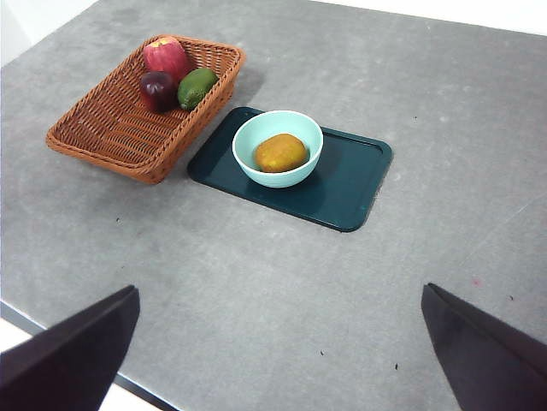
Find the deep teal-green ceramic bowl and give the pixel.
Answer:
[301, 164]

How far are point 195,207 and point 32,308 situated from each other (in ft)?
0.733

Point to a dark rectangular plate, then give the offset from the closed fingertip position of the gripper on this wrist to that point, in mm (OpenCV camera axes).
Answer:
(351, 184), offset (96, -57, 400)

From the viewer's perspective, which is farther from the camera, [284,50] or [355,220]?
[284,50]

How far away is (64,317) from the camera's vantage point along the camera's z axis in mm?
447

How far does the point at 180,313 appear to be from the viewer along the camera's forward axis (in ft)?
1.432

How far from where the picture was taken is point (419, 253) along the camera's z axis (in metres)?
0.457

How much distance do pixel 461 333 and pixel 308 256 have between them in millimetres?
370

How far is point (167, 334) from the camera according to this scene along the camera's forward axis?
424 mm

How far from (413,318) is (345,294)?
74 millimetres

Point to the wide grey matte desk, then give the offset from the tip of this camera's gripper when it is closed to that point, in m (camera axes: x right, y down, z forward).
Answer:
(256, 290), offset (-0.028, 0.070, 0.323)

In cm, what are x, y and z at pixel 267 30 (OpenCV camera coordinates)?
(-2.5, -35.1, 78.1)

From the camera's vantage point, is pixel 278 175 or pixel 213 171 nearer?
pixel 278 175

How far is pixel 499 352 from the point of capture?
0.279 ft

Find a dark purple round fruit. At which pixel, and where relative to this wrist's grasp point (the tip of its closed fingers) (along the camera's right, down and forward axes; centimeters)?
[157, 89], offset (-18.9, -20.5, 46.8)

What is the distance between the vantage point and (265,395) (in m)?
0.380

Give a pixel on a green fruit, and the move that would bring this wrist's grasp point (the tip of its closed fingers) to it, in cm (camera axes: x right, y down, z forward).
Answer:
(197,87), offset (-12.8, -20.8, 46.7)

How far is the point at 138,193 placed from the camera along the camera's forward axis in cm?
55.1

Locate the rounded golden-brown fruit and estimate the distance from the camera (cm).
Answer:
[281, 151], 50.8 cm

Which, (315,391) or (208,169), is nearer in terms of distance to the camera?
(315,391)

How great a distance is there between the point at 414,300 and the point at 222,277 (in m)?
0.219

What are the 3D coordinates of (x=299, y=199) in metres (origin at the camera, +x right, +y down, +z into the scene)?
(0.026, -0.006, 0.516)

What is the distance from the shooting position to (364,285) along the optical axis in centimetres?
43.9
